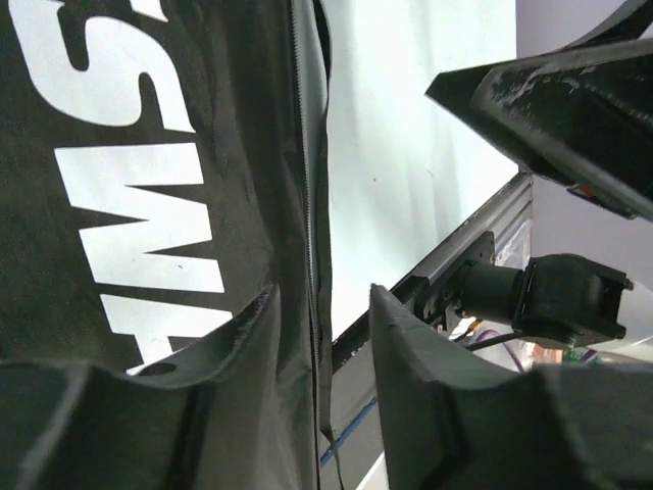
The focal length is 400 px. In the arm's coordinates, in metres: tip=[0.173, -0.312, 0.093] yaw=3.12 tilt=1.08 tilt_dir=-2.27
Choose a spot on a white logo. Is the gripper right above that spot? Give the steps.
White logo: at (100, 176)
Spot straight below the gripper: (218, 268)
Error right in the picture ≈ -0.050 m
Error up in the picture ≈ 0.044 m
Picture right, in the arm's axes = (cos(yaw), sin(yaw)) = (cos(3.12), sin(3.12)) = (-1.000, 0.022)
Picture up, in the arm's axes = (-sin(yaw), cos(yaw)) = (-0.022, -1.000)
Move = error right × picture right + error up × picture up = -0.050 × (-1.000, 0.022) + 0.044 × (-0.022, -1.000) = (0.049, -0.045) m
New position = tip + move = (0.173, -0.312) + (0.049, -0.045) = (0.222, -0.357) m
Distance to move = √(0.049² + (-0.045)²) = 0.067 m
Lined up (within 0.02 m)? 0.067 ≥ 0.02, so no
